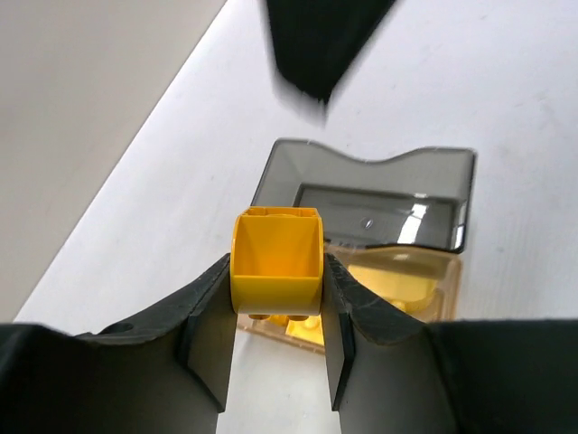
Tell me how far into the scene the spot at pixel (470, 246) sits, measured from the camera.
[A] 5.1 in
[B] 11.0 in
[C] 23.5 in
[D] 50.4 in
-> [B]
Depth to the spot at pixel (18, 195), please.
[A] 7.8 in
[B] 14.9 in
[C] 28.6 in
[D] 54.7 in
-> [B]
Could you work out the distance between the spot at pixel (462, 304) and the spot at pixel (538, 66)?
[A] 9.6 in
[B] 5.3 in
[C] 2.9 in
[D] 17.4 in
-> [A]
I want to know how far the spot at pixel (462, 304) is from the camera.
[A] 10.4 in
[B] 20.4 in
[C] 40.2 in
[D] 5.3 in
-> [A]
